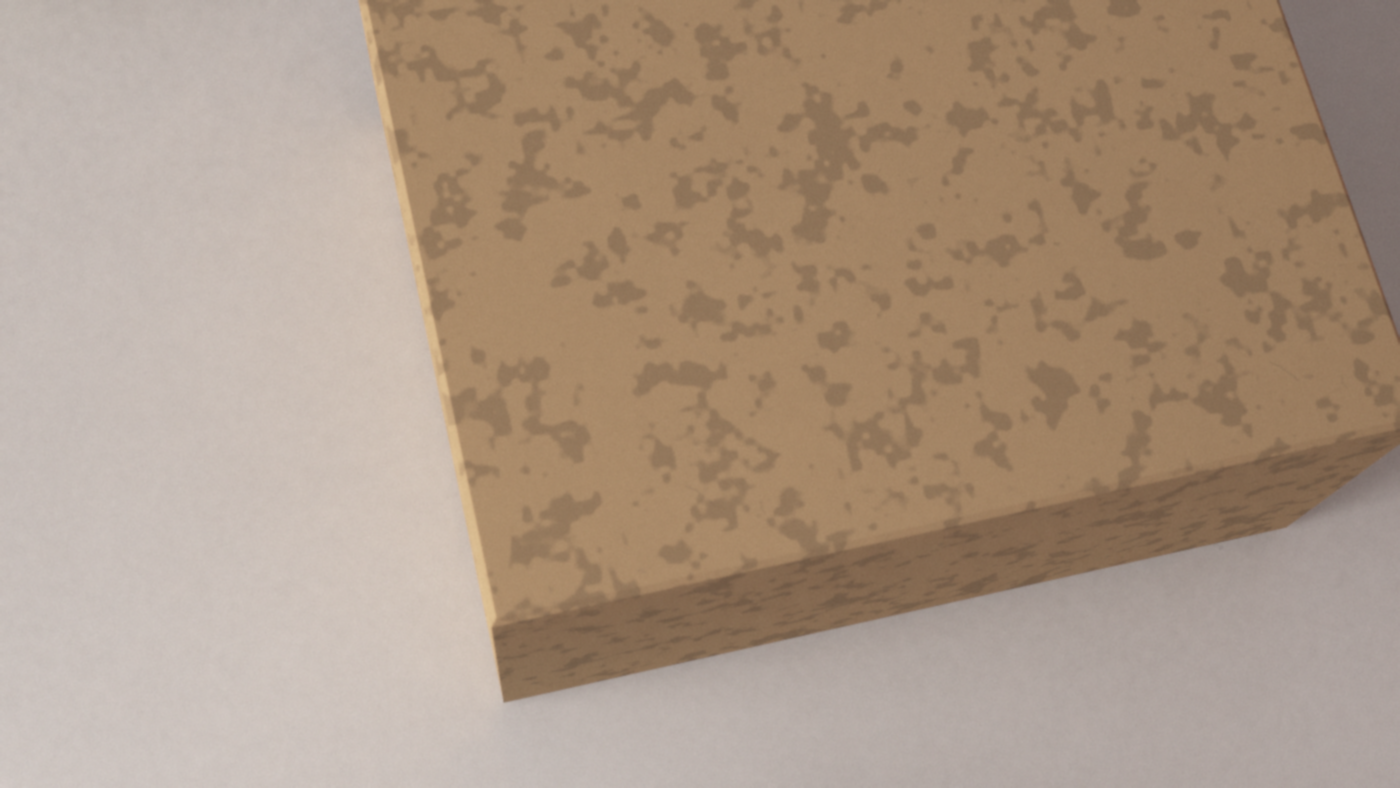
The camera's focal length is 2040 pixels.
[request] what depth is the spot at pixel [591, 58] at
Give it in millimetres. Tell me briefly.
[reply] Around 256mm.
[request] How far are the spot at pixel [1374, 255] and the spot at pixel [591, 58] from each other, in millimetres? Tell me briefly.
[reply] approx 132mm
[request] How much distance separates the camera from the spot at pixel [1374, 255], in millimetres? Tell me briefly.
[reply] Approximately 314mm.
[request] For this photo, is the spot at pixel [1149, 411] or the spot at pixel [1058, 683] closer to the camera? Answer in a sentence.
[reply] It looks like the spot at pixel [1149, 411] is nearer.
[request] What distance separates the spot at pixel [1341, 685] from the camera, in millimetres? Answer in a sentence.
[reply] I'd estimate 293mm.
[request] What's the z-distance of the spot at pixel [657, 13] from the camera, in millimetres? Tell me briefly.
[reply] 259mm, roughly.
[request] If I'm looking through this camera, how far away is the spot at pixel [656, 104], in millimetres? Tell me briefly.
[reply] Depth: 255mm.
